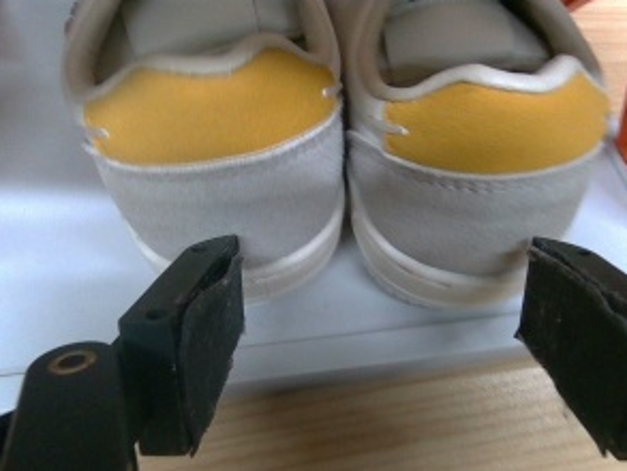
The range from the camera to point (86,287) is 13.5 centimetres.
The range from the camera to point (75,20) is 10.7 centimetres.
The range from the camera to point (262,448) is 12.1 centimetres.
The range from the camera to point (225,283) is 8.2 centimetres.
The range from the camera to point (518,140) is 8.4 centimetres.
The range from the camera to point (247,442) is 12.2 centimetres.
